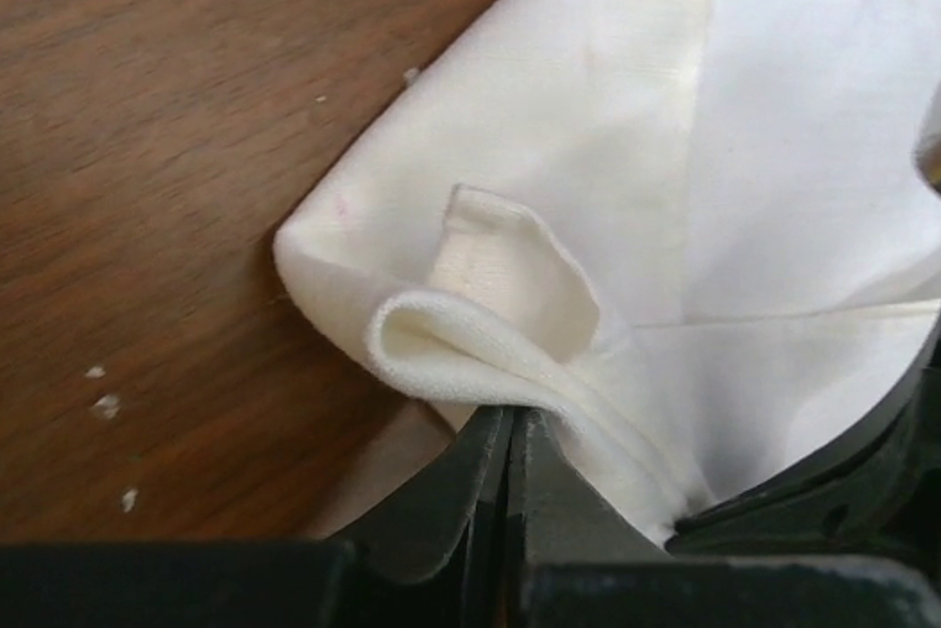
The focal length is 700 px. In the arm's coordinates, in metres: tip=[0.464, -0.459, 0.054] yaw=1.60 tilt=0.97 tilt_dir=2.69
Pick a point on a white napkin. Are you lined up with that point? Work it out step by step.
White napkin: pixel (643, 219)
Spot straight below the gripper: (448, 392)
Offset right in the picture ≈ 0.060 m
Offset up in the picture ≈ 0.046 m
Picture right, in the arm's axes = (cos(yaw), sin(yaw)) = (cos(1.60), sin(1.60)) = (-0.029, 1.000)
Picture up, in the arm's axes = (-sin(yaw), cos(yaw)) = (-1.000, -0.029)
Move = offset right · picture right + offset up · picture up = 0.060 · (-0.029, 1.000) + 0.046 · (-1.000, -0.029) = (-0.048, 0.059) m
Target = tip + move = (0.464, -0.459) + (-0.048, 0.059) = (0.416, -0.400) m
Distance to move = √((-0.048)² + 0.059²) = 0.076 m
Lined up (within 0.02 m)? 0.076 ≥ 0.02, so no
